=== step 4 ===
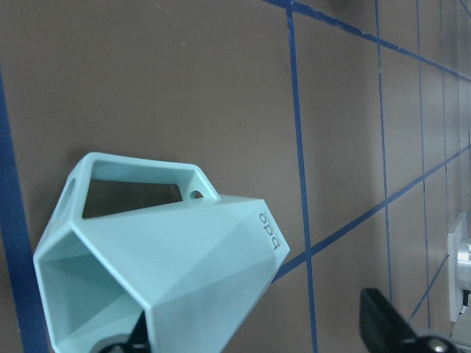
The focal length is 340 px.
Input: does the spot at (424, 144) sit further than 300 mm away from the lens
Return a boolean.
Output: true
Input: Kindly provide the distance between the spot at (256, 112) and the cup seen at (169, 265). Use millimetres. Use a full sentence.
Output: From the spot at (256, 112) to the cup seen at (169, 265) it is 178 mm.
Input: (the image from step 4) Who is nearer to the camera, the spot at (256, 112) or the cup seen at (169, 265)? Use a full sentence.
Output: In the depth comparison of the spot at (256, 112) and the cup seen at (169, 265), the closer one is the cup seen at (169, 265).
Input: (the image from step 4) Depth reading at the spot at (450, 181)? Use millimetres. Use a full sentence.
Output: As far as I can tell, the spot at (450, 181) is 935 mm from the camera.
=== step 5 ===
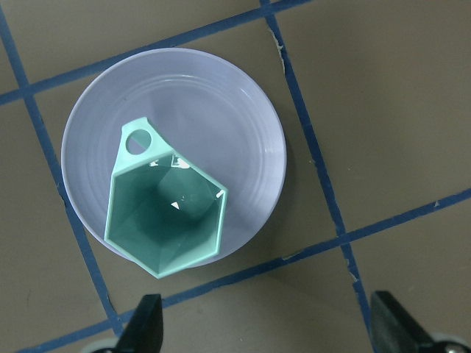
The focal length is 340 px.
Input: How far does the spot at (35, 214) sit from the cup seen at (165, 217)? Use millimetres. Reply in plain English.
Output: Straight-line distance, the cup seen at (165, 217) to the spot at (35, 214): 127 mm.
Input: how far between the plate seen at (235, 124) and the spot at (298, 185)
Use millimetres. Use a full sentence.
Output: distance from the plate seen at (235, 124) to the spot at (298, 185) is roughly 87 mm
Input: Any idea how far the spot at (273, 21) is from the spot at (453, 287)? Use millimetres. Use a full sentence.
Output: From the spot at (273, 21) to the spot at (453, 287) it is 327 mm.
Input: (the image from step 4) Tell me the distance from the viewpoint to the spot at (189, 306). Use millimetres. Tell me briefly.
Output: The depth of the spot at (189, 306) is 122 mm.
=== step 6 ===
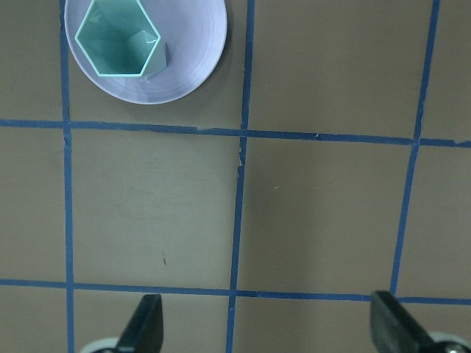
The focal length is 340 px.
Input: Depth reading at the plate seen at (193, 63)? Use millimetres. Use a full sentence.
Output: The plate seen at (193, 63) appears at a camera distance of 451 mm.
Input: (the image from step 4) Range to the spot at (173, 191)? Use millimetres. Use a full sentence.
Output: The range from the camera to the spot at (173, 191) is 209 mm.
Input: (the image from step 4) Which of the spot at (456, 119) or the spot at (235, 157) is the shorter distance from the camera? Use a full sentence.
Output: Looking at the spot at (456, 119) and the spot at (235, 157), what sits nearer the lens is the spot at (235, 157).
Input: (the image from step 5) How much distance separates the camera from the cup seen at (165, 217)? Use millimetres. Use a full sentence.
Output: The scene depth at the cup seen at (165, 217) is 327 mm.
